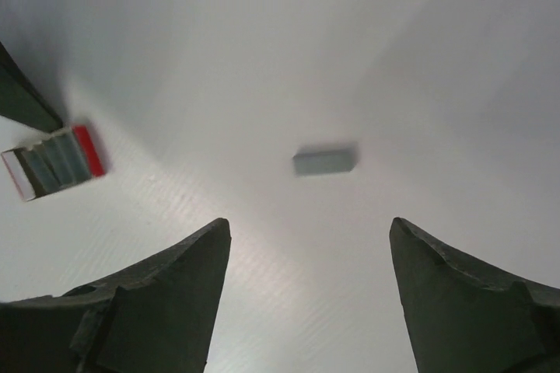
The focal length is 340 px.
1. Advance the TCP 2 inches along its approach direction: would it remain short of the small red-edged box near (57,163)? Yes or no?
yes
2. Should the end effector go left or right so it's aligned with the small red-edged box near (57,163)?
left
